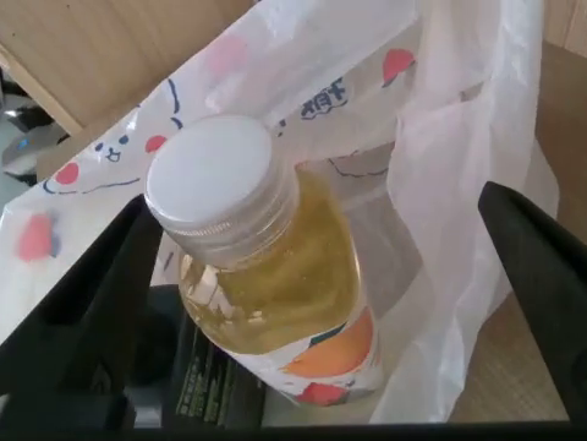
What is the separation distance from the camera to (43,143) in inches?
56.05

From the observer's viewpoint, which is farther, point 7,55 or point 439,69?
point 7,55

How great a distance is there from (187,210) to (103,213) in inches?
5.27

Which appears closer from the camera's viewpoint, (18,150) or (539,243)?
(539,243)

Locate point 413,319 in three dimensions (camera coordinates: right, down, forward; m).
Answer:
(0.068, 0.055, 0.224)

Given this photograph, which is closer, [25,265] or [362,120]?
[25,265]

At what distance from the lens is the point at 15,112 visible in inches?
60.01

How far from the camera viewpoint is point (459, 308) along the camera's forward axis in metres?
0.191

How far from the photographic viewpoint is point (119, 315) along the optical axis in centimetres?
8.8

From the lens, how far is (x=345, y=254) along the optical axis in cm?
13.4

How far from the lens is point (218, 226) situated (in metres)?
0.102

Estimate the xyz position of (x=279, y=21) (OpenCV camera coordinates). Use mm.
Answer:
(-7, -96, 191)

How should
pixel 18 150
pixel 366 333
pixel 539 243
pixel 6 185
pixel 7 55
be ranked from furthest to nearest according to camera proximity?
pixel 6 185, pixel 18 150, pixel 7 55, pixel 366 333, pixel 539 243

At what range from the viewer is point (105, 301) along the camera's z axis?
0.269 feet

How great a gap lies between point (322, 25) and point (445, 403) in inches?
7.26

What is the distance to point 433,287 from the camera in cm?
21.4

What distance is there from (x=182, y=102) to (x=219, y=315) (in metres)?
0.115

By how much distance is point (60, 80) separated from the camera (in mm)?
475

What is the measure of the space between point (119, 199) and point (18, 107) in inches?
64.99

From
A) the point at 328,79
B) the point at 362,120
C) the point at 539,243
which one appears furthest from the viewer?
the point at 362,120

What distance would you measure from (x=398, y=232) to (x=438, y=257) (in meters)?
0.058

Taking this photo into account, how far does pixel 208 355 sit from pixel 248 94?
12.8cm

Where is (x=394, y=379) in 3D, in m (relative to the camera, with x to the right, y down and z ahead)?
(0.049, 0.077, 0.193)
